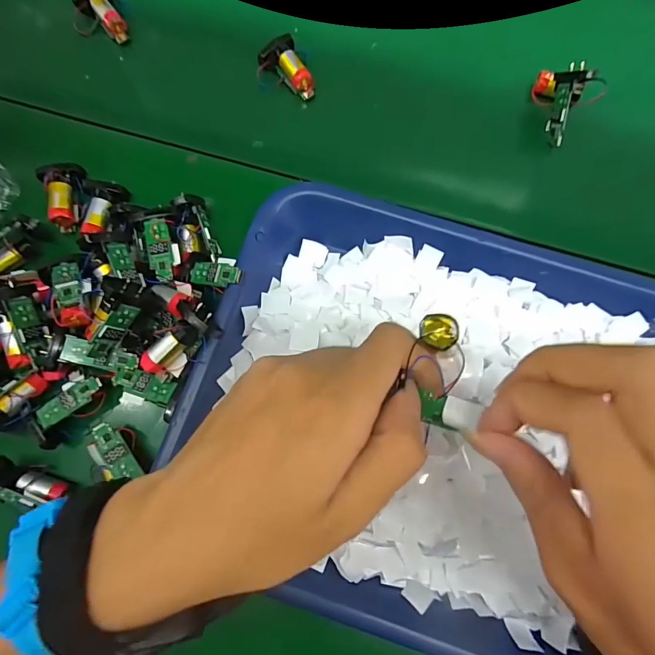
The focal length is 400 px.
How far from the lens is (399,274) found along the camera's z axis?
28.5cm

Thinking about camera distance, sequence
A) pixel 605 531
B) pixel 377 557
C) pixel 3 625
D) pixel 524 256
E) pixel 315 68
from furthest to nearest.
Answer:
pixel 315 68, pixel 524 256, pixel 377 557, pixel 3 625, pixel 605 531

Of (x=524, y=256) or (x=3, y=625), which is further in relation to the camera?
(x=524, y=256)

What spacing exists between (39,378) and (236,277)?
0.492ft

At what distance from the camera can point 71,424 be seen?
266mm

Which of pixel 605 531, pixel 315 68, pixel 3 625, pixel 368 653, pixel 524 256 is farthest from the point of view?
pixel 315 68

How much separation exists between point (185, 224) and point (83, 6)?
0.236 metres

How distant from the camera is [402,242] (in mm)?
284

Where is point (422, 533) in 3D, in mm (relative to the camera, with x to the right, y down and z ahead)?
(58, 125, 242)

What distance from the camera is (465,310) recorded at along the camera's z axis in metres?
0.277

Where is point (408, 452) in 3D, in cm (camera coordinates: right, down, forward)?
(2.9, 4.5, 14.4)

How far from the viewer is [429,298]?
27.9 centimetres

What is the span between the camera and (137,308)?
24.4 cm

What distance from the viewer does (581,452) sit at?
4.83 inches

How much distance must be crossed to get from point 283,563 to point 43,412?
20.2 cm

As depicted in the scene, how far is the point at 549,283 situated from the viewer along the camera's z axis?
0.896ft

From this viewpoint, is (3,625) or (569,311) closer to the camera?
(3,625)

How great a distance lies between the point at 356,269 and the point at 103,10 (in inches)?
12.21

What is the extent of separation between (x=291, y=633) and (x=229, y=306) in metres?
0.252

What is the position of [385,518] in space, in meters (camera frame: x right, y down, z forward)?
(0.035, 0.115, 0.241)

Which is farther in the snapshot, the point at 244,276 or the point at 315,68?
the point at 315,68

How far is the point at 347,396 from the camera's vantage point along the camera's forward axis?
0.139 meters

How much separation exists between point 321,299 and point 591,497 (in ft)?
0.635
